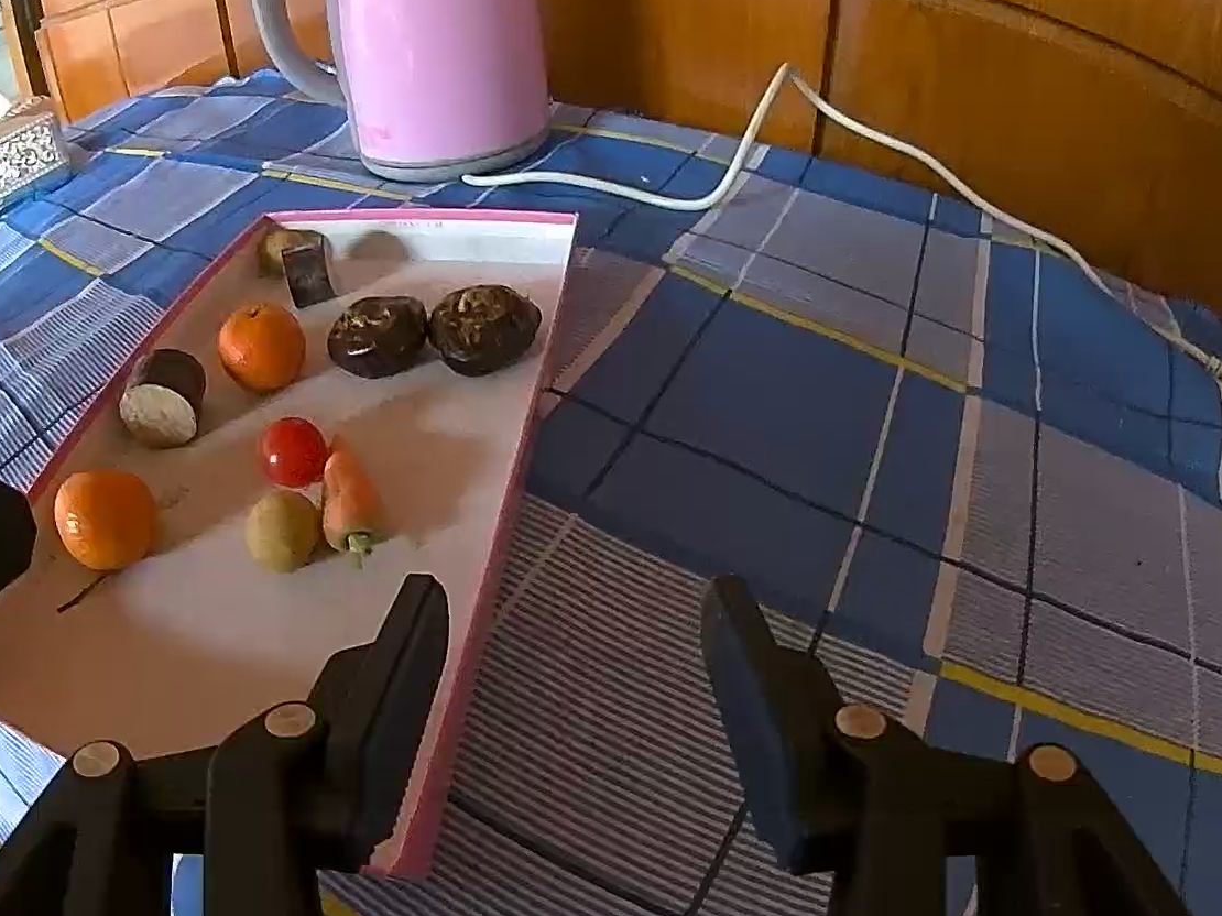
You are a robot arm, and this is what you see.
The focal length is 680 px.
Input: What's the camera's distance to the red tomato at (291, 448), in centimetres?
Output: 22.5 cm
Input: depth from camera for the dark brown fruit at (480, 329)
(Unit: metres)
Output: 0.270 m
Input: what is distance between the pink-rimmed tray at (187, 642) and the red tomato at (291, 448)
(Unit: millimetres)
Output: 78 mm
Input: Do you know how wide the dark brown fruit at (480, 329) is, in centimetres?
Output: 4.2 cm
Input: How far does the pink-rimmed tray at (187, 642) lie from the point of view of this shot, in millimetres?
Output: 188 mm
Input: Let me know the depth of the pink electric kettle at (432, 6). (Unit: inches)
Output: 14.0 in
